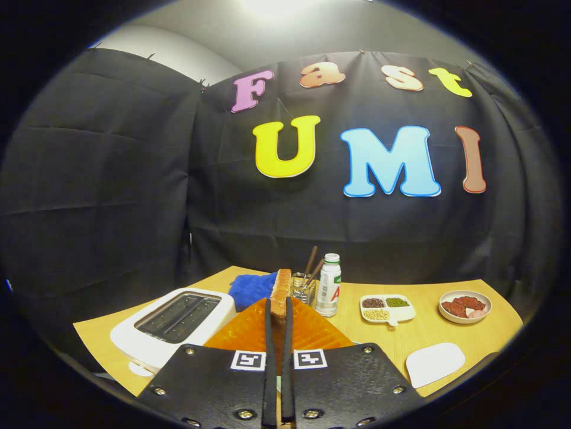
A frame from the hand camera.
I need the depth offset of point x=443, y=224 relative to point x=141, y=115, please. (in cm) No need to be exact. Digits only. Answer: -15
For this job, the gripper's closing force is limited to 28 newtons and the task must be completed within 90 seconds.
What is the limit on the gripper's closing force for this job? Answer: The closing force is limited to 28 newtons.
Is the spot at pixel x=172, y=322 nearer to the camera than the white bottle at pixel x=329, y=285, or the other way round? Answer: spot at pixel x=172, y=322
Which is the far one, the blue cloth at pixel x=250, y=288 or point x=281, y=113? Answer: point x=281, y=113
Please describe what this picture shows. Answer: A black gripper with two fingers faces a wooden table holding a white bottle, a blue cloth, a divided dish, a bowl and other items, with colourful letters on a black curtain behind it.
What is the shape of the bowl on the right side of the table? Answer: Round.
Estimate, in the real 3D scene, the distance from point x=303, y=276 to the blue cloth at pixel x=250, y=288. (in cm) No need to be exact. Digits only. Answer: 17
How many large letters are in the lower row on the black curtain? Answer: Three letters.
